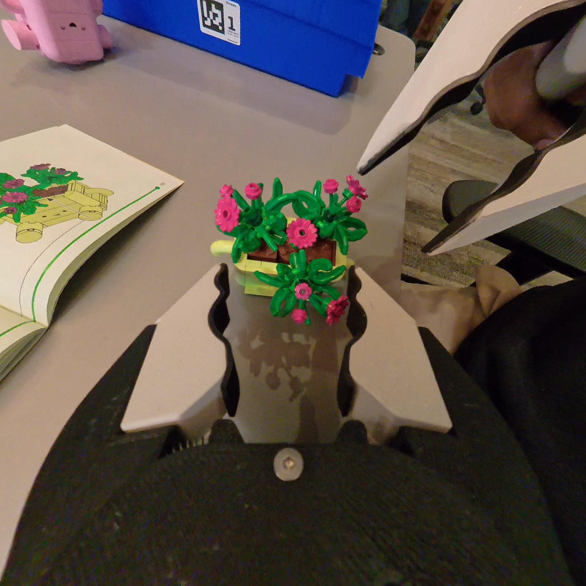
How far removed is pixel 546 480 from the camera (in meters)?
0.138

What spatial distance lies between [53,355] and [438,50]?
0.224 metres

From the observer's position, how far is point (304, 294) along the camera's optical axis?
112 millimetres

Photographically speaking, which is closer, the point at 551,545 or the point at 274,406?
the point at 551,545

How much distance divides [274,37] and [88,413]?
33.3cm

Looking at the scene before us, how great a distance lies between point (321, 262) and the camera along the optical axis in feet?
0.398

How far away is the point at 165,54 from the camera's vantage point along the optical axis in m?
0.254

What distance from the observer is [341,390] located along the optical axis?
93 mm

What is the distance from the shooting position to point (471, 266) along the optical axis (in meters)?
1.144

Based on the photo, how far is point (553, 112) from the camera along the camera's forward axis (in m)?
0.133

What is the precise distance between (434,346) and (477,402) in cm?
2.0

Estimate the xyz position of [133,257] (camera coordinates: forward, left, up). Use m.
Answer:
(0.166, 0.105, 0.023)

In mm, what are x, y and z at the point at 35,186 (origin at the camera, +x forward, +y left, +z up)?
(154, 158, 65)

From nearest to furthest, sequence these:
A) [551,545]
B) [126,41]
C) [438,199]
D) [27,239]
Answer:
1. [551,545]
2. [27,239]
3. [126,41]
4. [438,199]

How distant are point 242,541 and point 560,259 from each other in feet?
1.323

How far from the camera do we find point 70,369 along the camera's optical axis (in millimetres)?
134

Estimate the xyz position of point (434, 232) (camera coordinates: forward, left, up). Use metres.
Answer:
(1.185, -0.673, 0.283)

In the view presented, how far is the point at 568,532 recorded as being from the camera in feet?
0.407

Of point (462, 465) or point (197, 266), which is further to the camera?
point (197, 266)

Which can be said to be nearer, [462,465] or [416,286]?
[462,465]

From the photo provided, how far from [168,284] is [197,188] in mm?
84

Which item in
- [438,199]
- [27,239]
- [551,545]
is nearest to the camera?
[551,545]

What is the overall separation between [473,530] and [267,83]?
353 mm
